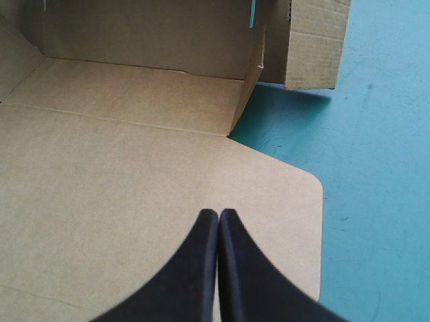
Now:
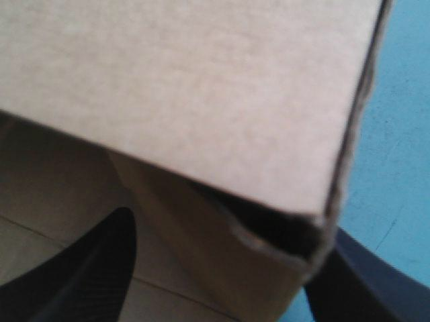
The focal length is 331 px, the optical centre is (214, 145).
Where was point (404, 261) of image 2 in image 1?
[318, 116]
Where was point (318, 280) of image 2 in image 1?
on the gripper
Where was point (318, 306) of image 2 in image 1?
on the gripper
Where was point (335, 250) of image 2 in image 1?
on the gripper
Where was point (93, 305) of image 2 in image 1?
on the gripper
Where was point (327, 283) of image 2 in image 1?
on the gripper
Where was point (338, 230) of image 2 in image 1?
on the gripper
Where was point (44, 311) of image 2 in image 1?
on the gripper
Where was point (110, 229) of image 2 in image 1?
on the gripper
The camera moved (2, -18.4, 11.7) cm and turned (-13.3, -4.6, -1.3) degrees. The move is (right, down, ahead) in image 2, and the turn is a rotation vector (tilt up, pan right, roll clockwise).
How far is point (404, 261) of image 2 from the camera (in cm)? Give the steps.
Match in image 1: (318, 116)
Lens distortion: small
Corrected for the turn = (318, 116) rotated by (13.3, 4.6, 1.3) degrees = (356, 36)
Parallax in y = 36 - 261 = -225 px
Pixels from centre = 36 - 145 = -109 px
Depth = (focal length × move down - pixels from centre × move ahead) / parallax = (331 × (-18.4) - (-109) × 11.7) / (-225) = (-6090.4 - (-1275.3)) / (-225) = -4815.1 / (-225) = 21.4 cm
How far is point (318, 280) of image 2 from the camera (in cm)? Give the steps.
Match in image 1: it moves with the camera, so can't triangulate
Depth ≈ 10.3 cm
